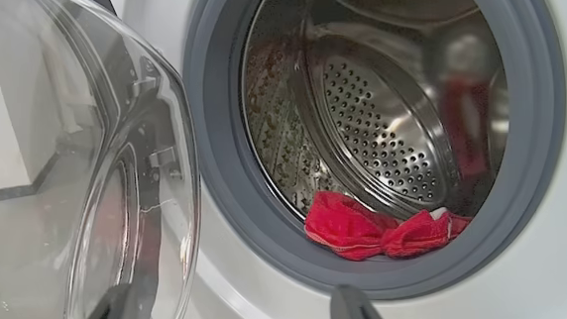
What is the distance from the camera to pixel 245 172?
57.7 centimetres

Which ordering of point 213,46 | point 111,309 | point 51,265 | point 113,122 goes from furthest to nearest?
1. point 213,46
2. point 113,122
3. point 51,265
4. point 111,309

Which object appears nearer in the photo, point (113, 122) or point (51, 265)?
point (51, 265)

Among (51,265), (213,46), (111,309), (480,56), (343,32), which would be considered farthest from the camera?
(343,32)

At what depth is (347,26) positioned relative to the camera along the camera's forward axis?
0.81m

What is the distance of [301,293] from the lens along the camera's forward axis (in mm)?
513

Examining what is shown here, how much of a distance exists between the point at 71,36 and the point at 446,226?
0.38 m

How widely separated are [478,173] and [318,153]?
24.9 centimetres

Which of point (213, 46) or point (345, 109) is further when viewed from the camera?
point (345, 109)

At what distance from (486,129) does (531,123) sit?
0.40 m

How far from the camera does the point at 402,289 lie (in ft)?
1.43

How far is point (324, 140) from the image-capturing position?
0.88m

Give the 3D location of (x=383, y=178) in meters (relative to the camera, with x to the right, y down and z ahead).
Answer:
(0.161, 0.035, 0.838)

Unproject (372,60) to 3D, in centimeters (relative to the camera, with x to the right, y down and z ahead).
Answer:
(13.0, -14.4, 80.4)

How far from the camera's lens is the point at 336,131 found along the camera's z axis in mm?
874

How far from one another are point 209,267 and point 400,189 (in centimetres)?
37.9

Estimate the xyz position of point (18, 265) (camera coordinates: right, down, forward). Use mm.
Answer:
(-146, 56, 245)

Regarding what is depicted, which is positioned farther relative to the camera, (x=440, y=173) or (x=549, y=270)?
(x=440, y=173)

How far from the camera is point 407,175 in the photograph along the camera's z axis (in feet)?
2.66

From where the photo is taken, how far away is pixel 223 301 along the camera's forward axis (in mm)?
562

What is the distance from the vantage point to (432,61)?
75.2 cm

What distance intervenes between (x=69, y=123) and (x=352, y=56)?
59.7 cm

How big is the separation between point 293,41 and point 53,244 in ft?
2.08
